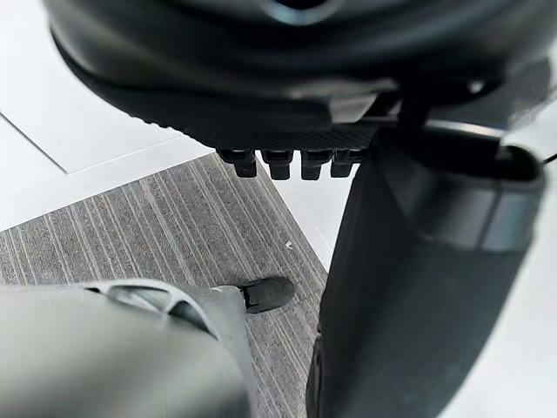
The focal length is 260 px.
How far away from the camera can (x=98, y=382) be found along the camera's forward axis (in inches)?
3.61

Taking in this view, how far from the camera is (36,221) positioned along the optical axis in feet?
1.871

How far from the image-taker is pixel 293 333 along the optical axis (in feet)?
1.879

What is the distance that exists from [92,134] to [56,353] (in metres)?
0.511

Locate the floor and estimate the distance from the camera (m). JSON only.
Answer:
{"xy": [130, 222], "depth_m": 0.600}

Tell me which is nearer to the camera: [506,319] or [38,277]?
[506,319]

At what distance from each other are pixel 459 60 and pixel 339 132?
2.5 centimetres

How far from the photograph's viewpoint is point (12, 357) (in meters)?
0.088

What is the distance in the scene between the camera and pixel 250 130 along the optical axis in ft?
0.206

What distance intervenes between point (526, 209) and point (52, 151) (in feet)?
2.091

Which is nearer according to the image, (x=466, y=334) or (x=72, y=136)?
(x=466, y=334)

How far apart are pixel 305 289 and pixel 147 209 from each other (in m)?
0.417

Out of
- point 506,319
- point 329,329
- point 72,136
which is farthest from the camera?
point 72,136

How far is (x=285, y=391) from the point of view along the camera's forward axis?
1.748 ft

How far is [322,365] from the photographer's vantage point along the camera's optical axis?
0.067 meters

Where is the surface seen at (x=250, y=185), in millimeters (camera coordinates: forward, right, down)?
(681, -101, -97)

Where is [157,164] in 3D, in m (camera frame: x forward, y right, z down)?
(0.625, -0.315, -0.139)

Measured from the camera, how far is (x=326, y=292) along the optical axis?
67mm
